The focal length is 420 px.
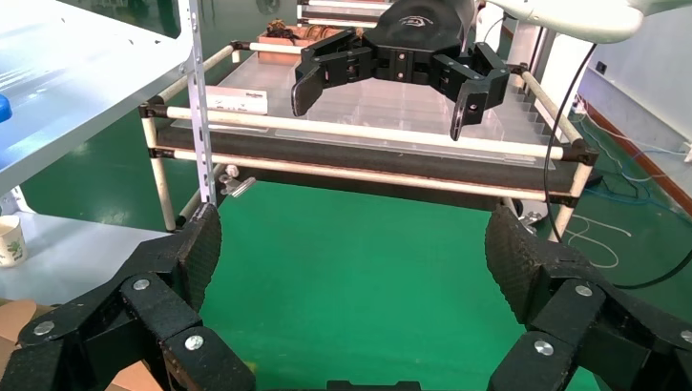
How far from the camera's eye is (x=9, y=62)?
48.4 cm

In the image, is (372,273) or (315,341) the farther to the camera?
(372,273)

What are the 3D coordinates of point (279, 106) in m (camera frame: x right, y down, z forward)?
(-0.178, -0.236, 1.096)

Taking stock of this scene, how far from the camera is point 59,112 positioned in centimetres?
42.0

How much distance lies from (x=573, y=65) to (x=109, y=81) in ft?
4.975

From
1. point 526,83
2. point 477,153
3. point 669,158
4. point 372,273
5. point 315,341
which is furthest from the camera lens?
point 669,158

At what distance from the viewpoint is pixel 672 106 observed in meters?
2.636

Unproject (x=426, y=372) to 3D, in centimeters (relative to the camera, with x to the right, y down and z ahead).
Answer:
(9.7, 21.6, 50.7)

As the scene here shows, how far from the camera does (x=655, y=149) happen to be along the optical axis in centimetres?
271.6

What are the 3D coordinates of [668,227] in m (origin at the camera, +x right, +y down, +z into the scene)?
(1.783, 0.178, 2.332)

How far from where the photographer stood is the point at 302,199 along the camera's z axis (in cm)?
77.7

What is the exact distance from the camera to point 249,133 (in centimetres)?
103.2

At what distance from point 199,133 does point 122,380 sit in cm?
41.3

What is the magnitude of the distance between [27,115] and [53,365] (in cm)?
43.5

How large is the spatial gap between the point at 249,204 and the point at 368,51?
0.486m

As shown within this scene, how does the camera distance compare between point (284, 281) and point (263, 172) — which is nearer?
point (284, 281)

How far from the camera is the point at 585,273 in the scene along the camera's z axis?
11.6 centimetres

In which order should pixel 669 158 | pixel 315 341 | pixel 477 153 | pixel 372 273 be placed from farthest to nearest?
1. pixel 669 158
2. pixel 477 153
3. pixel 372 273
4. pixel 315 341

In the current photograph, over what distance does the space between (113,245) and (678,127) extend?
3.087 m

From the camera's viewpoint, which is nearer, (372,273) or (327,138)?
(372,273)

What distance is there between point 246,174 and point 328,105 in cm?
29.3

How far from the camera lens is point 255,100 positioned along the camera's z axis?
1013mm

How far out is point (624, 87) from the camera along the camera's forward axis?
311.9cm
